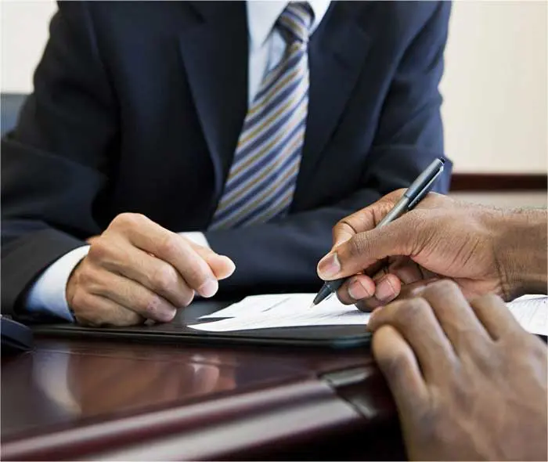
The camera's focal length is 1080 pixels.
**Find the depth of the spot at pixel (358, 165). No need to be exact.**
104 centimeters

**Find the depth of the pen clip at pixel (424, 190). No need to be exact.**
73 centimeters

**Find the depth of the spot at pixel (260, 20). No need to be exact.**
99 centimeters

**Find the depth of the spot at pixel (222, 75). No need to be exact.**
101 centimeters

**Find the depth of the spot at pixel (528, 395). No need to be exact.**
52 centimeters

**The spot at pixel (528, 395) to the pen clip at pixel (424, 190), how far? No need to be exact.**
23 centimeters

